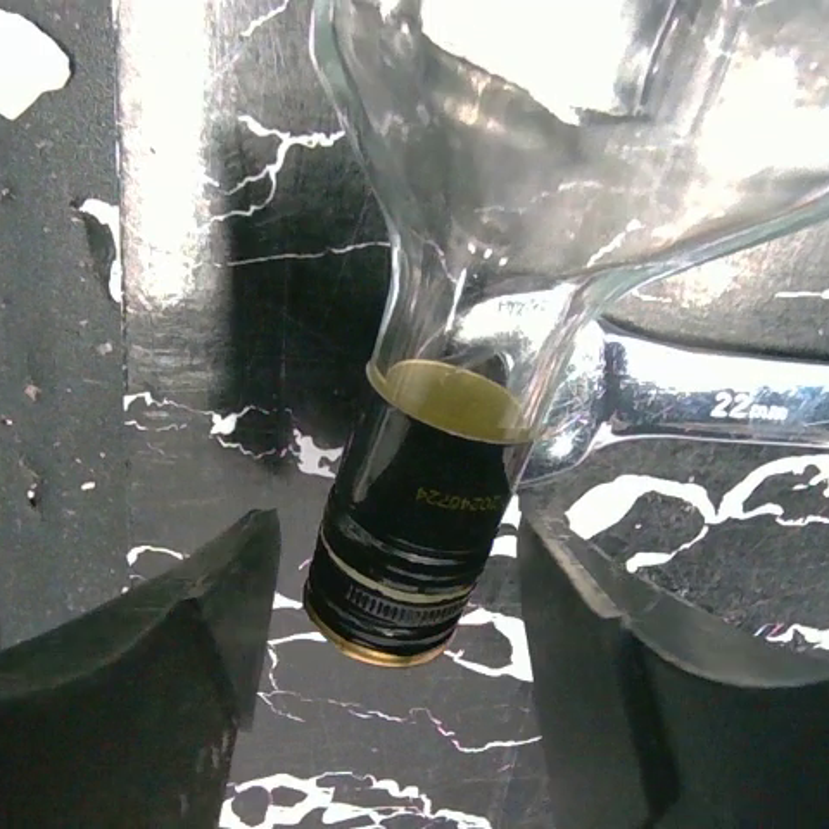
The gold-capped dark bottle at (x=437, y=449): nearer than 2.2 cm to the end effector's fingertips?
no

